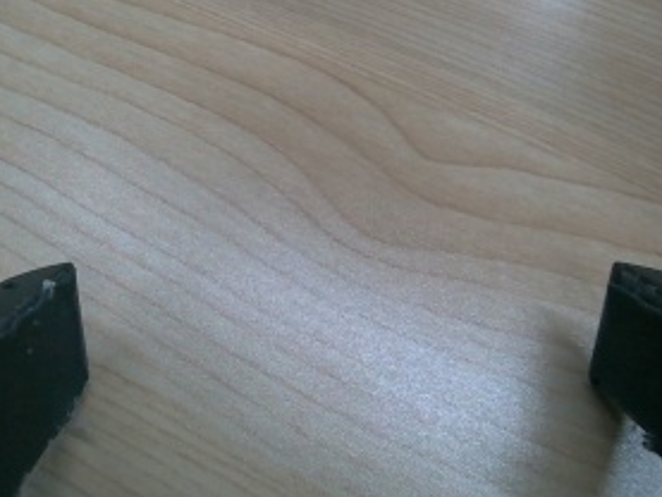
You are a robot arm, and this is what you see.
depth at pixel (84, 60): 13.0 cm.
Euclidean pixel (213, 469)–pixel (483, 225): 7.4 cm.
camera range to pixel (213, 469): 9.0 cm.
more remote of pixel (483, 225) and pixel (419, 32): Pixel (419, 32).
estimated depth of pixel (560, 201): 11.9 cm.
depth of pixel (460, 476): 9.2 cm.
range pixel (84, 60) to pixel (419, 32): 8.8 cm.
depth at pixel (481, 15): 14.5 cm.
